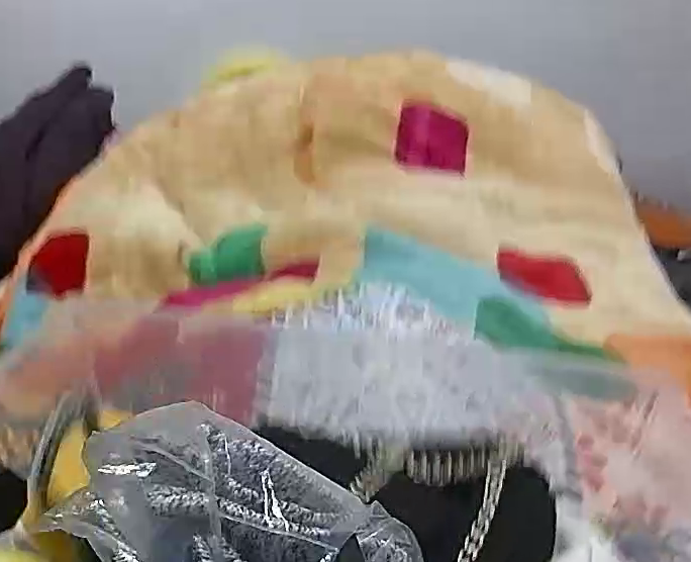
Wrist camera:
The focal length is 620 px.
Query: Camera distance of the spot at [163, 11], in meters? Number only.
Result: 1.421
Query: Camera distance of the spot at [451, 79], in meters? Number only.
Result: 0.756
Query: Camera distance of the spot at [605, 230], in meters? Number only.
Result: 0.664
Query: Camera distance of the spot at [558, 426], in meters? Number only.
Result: 0.290
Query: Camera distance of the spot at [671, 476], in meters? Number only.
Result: 0.190
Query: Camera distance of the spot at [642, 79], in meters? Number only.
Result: 1.432
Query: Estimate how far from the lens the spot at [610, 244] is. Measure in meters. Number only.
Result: 0.641
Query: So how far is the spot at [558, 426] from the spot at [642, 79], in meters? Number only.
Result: 1.455
